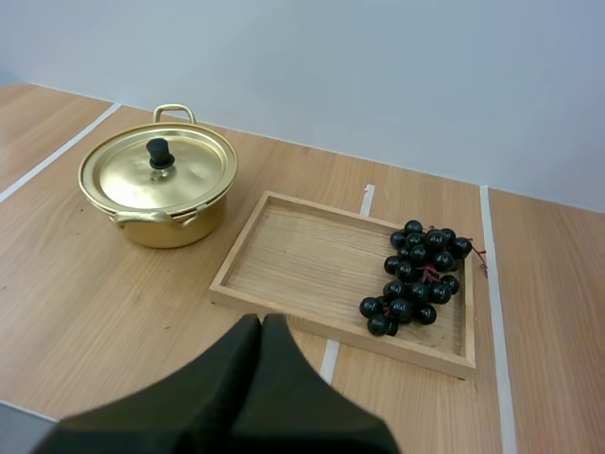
Find the depth of the spot at 559,75. Answer in millimeters. Answer: 417 millimeters
Is the distance from the camera to the spot at 26,281 greater than the distance to the spot at 500,89? Answer: No
How much distance separates the camera from the spot at 389,29? Answer in millimeters. Answer: 431 millimeters
Tell me the distance between the spot at 389,29 and the spot at 26,281. Answer in millimeters. Answer: 491 millimeters
Tell me which of the spot at 66,305 and the spot at 270,29 is more distant from the lens. Answer: The spot at 270,29
How far is the spot at 66,305 away from the spot at 270,29? Answer in millimeters. Answer: 400 millimeters
camera to the spot at 83,310 distance pls
Answer in millimeters. Answer: 363 millimeters
How far would I have to move to get from the spot at 83,310 to the spot at 500,89 in a straight line? Answer in millimeters. Answer: 533 millimeters
